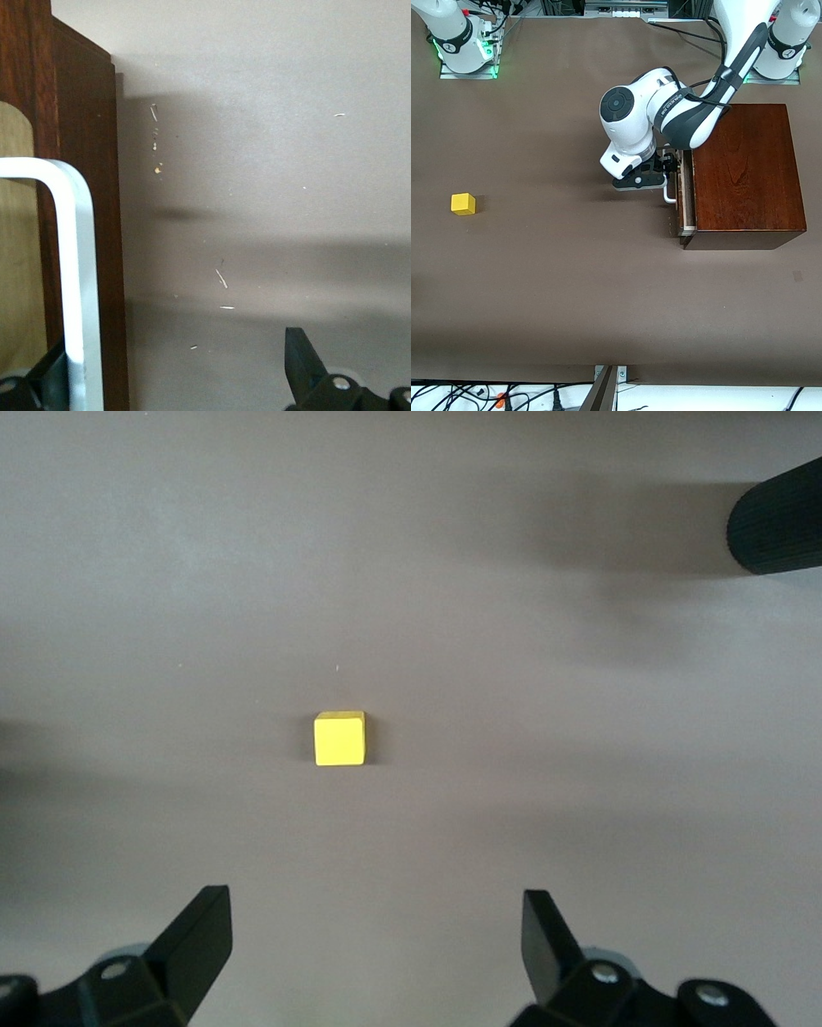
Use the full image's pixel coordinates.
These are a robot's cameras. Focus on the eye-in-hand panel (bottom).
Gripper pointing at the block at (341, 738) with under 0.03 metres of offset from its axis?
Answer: No
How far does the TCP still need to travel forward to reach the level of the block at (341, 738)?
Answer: I'd say 35.3 centimetres.
